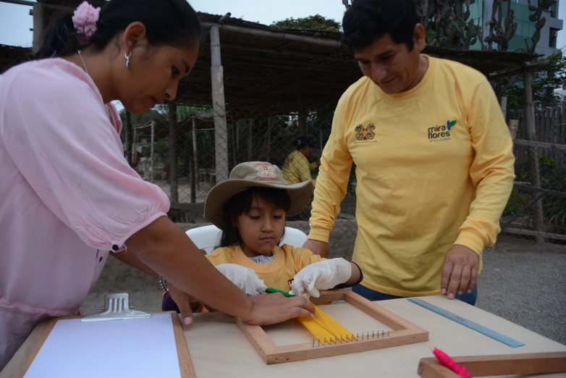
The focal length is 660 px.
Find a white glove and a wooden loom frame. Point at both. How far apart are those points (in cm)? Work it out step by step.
White glove: at (320, 277), depth ≈ 156.4 cm
Wooden loom frame: at (330, 350), depth ≈ 124.6 cm
Gap across the image ≈ 9.4 cm
Depth gap = 156.4 - 124.6 = 31.8 cm
Distance = √(gap across the image² + depth gap²) = √(9.4² + 31.8²) = 33.2 cm
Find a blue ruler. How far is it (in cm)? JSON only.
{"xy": [467, 324], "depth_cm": 143.1}
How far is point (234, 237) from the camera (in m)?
1.930
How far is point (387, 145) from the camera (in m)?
1.759
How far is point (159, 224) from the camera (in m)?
1.207
